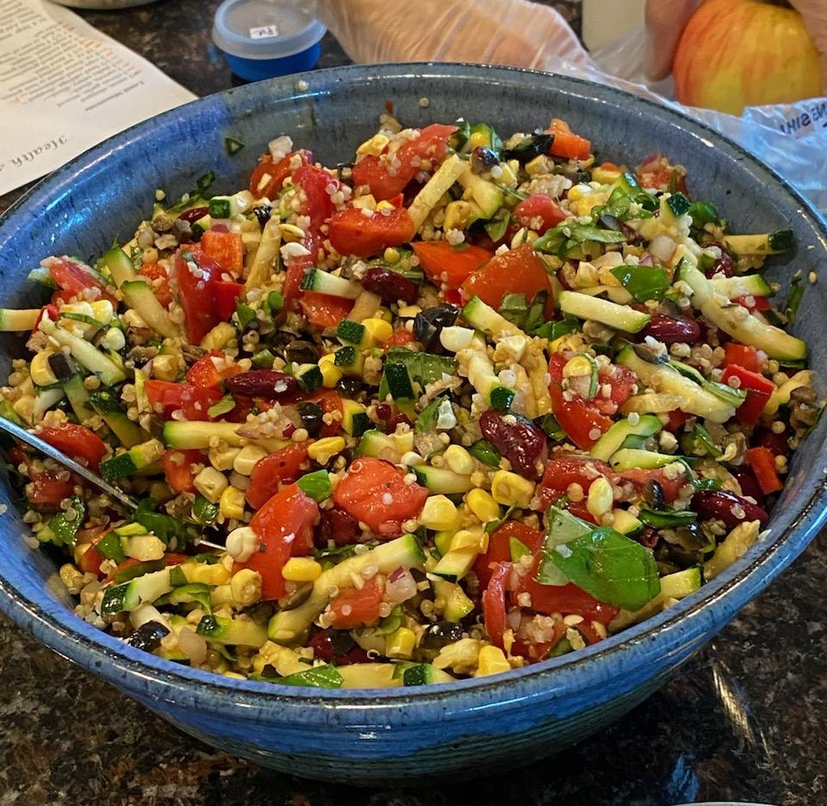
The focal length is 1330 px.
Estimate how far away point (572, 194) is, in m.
0.400
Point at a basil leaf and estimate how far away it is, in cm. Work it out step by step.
Pixel: (609, 567)
Edge pixels: (556, 546), (660, 589)
Span in the image = sqrt((660 - 556)^2 + (589 - 546)^2) = 113 px
Actual span: about 2.6 cm
Distance = focal length * actual span / span in the image = 1330 * 2.6 / 113 = 30.6 cm
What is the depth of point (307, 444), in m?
0.353
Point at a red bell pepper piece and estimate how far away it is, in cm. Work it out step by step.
Pixel: (764, 469)
Edge pixels: (755, 448), (774, 492)
Span in the image = sqrt((774 - 755)^2 + (492 - 448)^2) = 48 px
Actual span: about 1.3 cm
Distance = focal length * actual span / span in the image = 1330 * 1.3 / 48 = 36.0 cm
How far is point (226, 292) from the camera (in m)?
0.389
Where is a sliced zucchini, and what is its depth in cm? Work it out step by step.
Pixel: (342, 580)
Edge pixels: (268, 634), (414, 537)
Span in the image = sqrt((414 - 268)^2 + (634 - 537)^2) = 175 px
Actual span: about 4.3 cm
Distance = focal length * actual span / span in the image = 1330 * 4.3 / 175 = 32.7 cm
